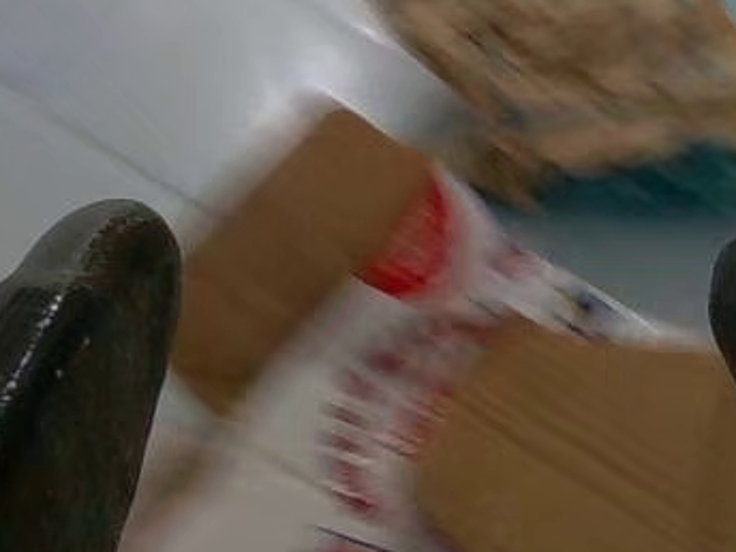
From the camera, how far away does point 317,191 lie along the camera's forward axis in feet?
0.618

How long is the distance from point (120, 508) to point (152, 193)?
14.7cm

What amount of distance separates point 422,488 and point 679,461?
53mm

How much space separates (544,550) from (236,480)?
0.184 ft

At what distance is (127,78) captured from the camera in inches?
10.01

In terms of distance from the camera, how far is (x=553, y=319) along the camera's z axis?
0.207m

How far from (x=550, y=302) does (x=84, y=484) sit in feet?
0.504

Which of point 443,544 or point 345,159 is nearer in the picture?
point 443,544

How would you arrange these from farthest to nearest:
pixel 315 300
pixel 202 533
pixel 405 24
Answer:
pixel 405 24, pixel 315 300, pixel 202 533

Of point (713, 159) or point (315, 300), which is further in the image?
point (713, 159)

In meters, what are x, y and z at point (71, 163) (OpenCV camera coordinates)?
(-0.076, -0.029, 0.224)

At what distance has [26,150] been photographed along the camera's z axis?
0.224 m

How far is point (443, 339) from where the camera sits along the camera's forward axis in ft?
0.617

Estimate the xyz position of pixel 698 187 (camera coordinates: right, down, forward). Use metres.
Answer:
(0.093, -0.025, 0.241)

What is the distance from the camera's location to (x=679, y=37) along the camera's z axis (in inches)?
10.14

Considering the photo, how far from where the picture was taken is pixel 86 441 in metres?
0.073

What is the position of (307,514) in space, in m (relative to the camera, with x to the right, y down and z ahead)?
(-0.011, 0.042, 0.161)

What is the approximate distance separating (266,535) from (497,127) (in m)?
0.111

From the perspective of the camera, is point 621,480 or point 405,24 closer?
point 621,480

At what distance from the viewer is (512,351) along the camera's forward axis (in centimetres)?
18.8

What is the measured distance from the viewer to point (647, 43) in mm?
252

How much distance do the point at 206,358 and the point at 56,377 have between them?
10.4 centimetres

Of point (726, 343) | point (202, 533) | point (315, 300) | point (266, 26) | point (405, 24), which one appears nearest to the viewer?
point (726, 343)
